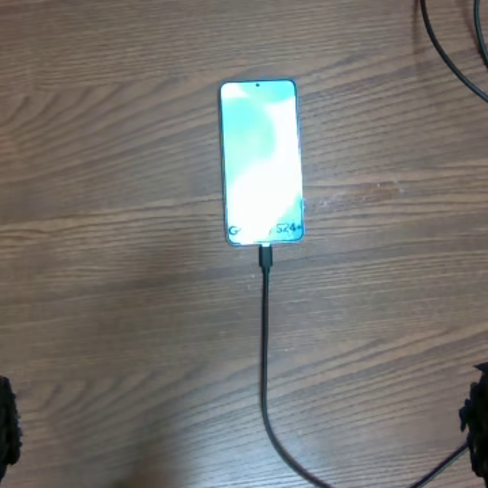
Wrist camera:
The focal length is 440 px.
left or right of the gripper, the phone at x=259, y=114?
right
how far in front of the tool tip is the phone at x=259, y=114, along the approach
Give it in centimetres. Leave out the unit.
36.5
